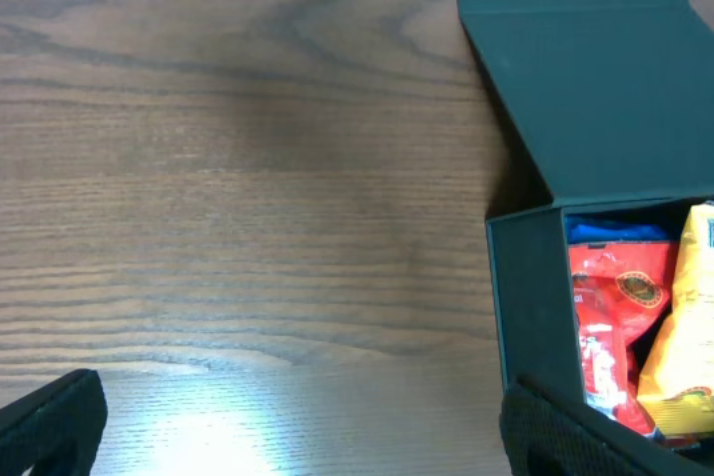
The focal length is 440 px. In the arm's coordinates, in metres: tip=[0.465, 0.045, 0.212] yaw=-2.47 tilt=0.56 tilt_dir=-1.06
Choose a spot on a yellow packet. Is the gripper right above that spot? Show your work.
Yellow packet: at (679, 388)
Going straight down, the gripper lands at: (266, 315)
Gap right in the image ≈ 0.270 m
Gap up in the image ≈ -0.043 m
Image right, in the arm's axes = (cos(yaw), sin(yaw)) = (cos(-2.47), sin(-2.47)) = (-0.783, -0.622)
Image up, in the arm's axes = (-sin(yaw), cos(yaw)) = (0.622, -0.783)
Move = gap right × image right + gap up × image up = 0.270 × (-0.783, -0.622) + (-0.043) × (0.622, -0.783) = (-0.238, -0.134) m
Target = tip + move = (0.465, 0.045) + (-0.238, -0.134) = (0.227, -0.089) m
Length of the move = √((-0.238)² + (-0.134)²) = 0.273 m
Lined up (within 0.02 m)? 0.273 ≥ 0.02, so no
